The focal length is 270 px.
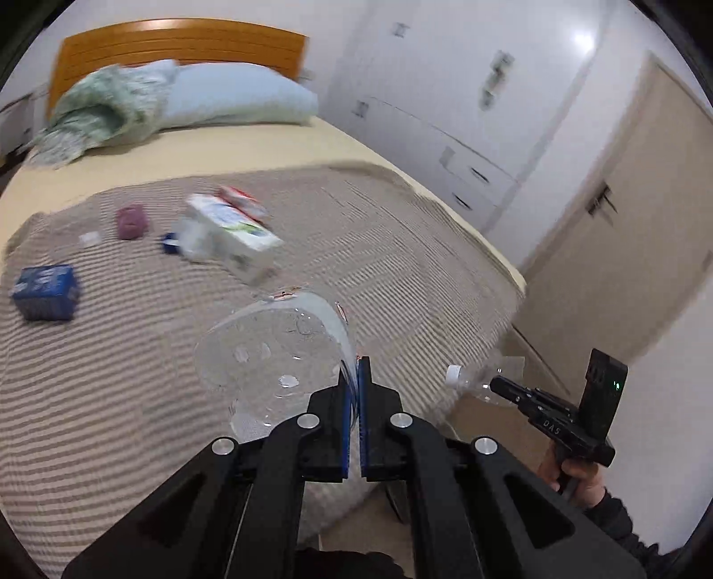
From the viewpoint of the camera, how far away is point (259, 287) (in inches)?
16.99

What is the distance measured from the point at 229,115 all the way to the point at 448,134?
118.5 cm

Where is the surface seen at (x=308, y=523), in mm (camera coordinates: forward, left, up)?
(237, 51, -259)

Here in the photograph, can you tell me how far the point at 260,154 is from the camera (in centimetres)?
81.3

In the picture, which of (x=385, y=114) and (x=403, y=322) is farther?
(x=385, y=114)

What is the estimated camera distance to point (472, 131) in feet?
4.01

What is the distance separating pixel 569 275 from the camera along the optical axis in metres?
1.10

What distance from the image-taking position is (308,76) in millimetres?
1592

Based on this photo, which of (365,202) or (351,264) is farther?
(365,202)

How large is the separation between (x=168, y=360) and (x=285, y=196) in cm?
51.7

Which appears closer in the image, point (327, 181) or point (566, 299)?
point (327, 181)

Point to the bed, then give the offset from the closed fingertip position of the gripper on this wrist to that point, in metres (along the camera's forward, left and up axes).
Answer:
(268, 147), offset (0.742, 0.312, 0.595)

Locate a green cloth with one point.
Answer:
(103, 112)

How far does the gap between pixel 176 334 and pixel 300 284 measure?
9.02 inches

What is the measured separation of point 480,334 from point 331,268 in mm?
360

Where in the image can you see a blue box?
(45, 292)

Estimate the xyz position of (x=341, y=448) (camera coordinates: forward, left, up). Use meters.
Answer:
(0.073, 0.003, -0.044)

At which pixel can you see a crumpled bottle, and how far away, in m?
(192, 241), 0.393 m

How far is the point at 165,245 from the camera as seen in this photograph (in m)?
0.39

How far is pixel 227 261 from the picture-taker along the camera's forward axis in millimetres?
426

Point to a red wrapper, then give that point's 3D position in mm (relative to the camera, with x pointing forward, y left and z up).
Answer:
(243, 201), at (507, 223, 201)

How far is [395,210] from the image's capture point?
0.83m

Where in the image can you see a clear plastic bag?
(276, 352)
